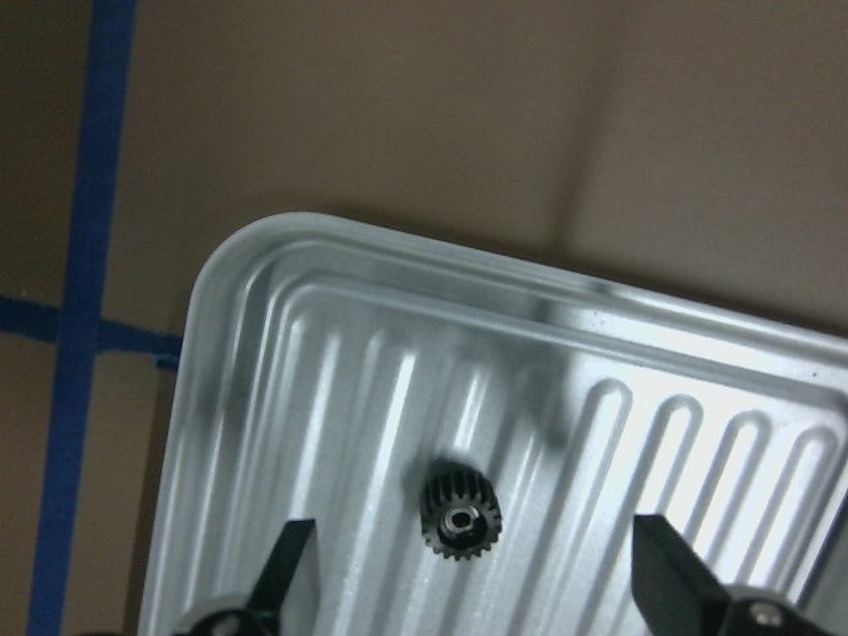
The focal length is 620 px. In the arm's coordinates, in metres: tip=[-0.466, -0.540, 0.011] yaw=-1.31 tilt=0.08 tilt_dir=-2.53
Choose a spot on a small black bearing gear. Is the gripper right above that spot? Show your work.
Small black bearing gear: pixel (460, 513)
Spot straight below the gripper: (471, 538)
Gap right in the image ≈ -0.003 m
Gap up in the image ≈ 0.005 m
Image right, in the arm's axes = (cos(yaw), sin(yaw)) = (cos(-1.31), sin(-1.31)) = (0.258, -0.966)
Image up, in the arm's axes = (-sin(yaw), cos(yaw)) = (0.966, 0.258)
Move = gap right × image right + gap up × image up = -0.003 × (0.258, -0.966) + 0.005 × (0.966, 0.258) = (0.004, 0.004) m
Target = tip + move = (-0.466, -0.540) + (0.004, 0.004) = (-0.462, -0.536) m
Length of the move = √(0.004² + 0.004²) = 0.006 m
Lined up (within 0.02 m)? 0.006 < 0.02, so yes
